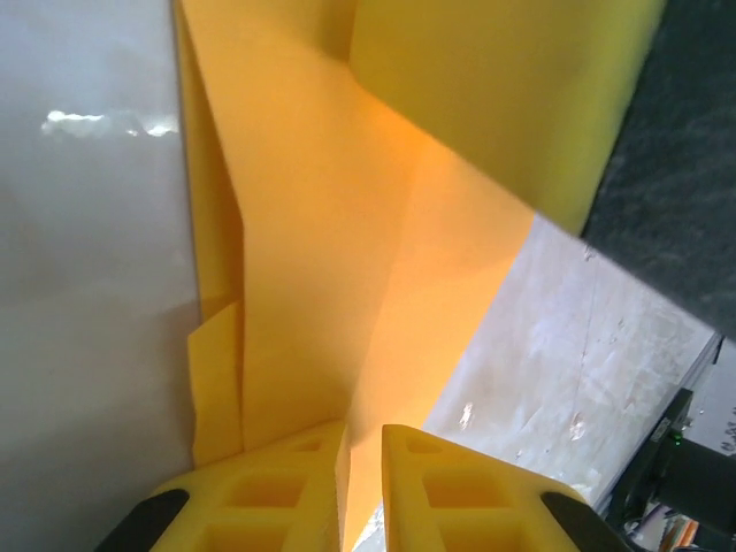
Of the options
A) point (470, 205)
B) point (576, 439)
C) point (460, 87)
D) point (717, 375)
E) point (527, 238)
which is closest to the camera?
point (460, 87)

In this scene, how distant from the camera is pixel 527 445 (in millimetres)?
178

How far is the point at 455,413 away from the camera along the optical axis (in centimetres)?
12.9

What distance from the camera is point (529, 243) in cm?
13.3

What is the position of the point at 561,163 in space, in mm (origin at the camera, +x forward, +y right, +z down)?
(39, 18, -10)

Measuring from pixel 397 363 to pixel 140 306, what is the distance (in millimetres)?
59

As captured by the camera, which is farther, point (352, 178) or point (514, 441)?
point (514, 441)

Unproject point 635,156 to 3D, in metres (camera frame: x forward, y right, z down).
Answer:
(0.036, 0.022, -0.010)

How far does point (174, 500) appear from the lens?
0.061 m

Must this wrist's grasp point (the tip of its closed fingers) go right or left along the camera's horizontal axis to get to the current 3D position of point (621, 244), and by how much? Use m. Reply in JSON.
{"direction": "right", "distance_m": 0.022}

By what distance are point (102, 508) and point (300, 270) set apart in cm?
4.5

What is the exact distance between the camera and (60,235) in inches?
2.03

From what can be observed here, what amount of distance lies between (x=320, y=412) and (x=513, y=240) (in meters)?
0.071

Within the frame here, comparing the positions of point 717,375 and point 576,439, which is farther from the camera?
point 717,375

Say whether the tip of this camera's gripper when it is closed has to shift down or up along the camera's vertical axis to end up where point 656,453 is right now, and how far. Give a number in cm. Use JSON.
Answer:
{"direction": "down", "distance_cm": 11.1}

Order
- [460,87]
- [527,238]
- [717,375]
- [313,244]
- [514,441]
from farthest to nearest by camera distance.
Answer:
[717,375], [514,441], [527,238], [313,244], [460,87]

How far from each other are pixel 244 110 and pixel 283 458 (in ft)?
0.177

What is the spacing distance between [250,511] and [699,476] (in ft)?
1.430

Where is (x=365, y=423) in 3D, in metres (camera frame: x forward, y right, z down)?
(0.100, 0.001, 0.032)

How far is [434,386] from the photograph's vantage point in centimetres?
11.7

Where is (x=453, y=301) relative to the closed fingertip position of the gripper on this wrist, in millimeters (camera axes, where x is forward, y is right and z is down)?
(18, 22, -29)

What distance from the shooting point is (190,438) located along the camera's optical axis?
71mm

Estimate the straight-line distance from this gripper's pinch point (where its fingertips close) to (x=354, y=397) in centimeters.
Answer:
1.0

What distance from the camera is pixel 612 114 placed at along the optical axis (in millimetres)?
36

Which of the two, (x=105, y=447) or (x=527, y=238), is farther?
(x=527, y=238)

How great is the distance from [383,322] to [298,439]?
29mm

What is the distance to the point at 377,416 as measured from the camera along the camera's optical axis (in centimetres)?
10.3
